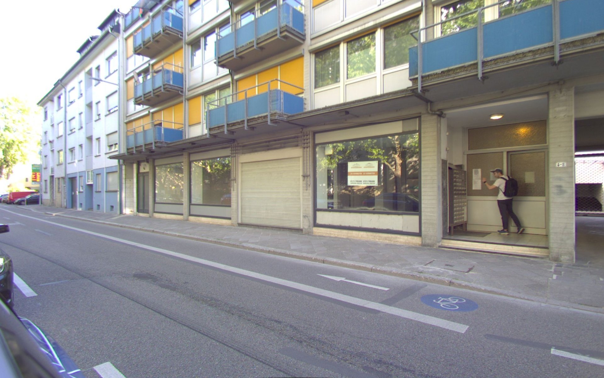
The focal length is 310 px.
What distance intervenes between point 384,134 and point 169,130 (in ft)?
35.8

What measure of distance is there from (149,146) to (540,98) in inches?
601

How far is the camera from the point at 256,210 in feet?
40.6

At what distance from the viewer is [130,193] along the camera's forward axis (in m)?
21.3

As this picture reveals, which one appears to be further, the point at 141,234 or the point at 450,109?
the point at 141,234

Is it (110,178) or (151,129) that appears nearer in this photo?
(151,129)

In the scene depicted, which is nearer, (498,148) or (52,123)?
(498,148)

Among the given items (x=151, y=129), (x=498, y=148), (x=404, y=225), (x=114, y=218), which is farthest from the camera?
(x=114, y=218)

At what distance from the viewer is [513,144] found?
878cm

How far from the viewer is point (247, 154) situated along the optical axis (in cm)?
1274

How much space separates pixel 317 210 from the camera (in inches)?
407

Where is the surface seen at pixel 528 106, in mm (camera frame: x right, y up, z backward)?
(5415, 1856, -7364)

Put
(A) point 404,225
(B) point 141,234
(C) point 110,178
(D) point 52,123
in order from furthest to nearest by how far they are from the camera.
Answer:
(D) point 52,123 > (C) point 110,178 > (B) point 141,234 > (A) point 404,225

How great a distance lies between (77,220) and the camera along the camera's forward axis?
20.3 meters

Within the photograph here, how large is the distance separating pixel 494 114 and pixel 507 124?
1.39m

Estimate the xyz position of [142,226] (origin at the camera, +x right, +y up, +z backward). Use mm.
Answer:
(-7294, -1762, -14836)

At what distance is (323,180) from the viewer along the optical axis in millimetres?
10751

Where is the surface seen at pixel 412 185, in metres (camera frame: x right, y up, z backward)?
(6.22, 0.15, -16.90)

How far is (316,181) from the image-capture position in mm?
10414

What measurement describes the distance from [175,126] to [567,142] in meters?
16.0

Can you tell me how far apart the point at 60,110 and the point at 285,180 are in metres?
33.5

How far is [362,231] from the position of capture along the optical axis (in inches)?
363

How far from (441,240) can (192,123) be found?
12387 mm
